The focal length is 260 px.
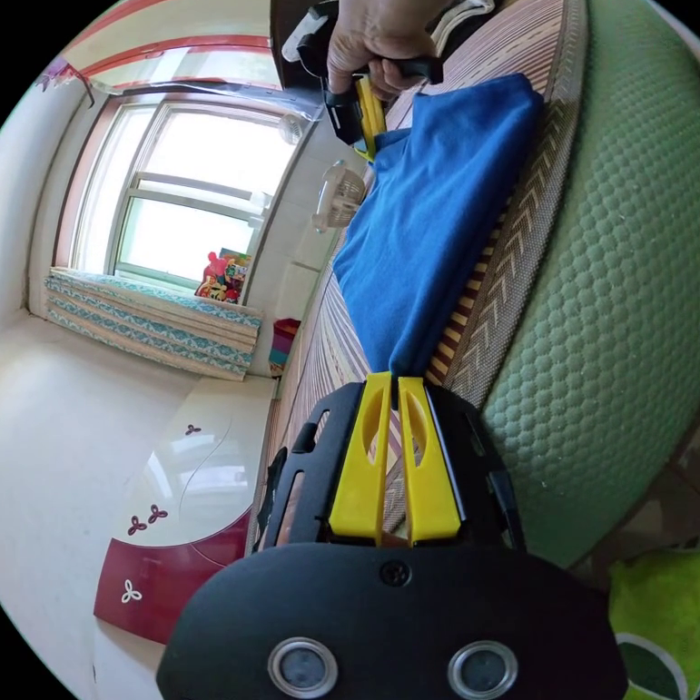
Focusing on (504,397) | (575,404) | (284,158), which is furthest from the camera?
(284,158)

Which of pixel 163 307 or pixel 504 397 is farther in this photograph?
pixel 163 307

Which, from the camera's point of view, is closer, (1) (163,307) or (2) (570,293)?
(2) (570,293)

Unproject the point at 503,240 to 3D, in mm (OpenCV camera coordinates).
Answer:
(128, -99, 184)

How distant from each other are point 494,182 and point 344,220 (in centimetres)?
166.8

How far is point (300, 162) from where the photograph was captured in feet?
9.15

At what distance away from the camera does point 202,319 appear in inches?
123.66

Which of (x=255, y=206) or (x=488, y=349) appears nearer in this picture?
(x=488, y=349)

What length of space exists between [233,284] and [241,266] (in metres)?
0.28

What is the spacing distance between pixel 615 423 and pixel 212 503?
2033 mm

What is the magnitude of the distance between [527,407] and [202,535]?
6.047 ft

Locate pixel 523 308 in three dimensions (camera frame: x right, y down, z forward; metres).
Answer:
(0.127, -0.034, 0.160)

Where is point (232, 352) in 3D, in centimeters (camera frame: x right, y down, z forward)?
(-160.4, 0.9, 332.6)

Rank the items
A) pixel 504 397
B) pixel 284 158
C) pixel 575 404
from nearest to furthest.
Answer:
1. pixel 575 404
2. pixel 504 397
3. pixel 284 158

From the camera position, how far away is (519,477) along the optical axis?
147mm

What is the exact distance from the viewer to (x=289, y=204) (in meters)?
2.99

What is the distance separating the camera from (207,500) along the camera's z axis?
1457 millimetres

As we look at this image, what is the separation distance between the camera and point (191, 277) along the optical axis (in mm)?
3482

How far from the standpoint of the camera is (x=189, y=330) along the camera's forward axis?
3.16m

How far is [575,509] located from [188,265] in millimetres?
4462

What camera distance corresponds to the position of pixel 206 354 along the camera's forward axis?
10.777 feet

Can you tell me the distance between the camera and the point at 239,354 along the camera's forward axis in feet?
10.97
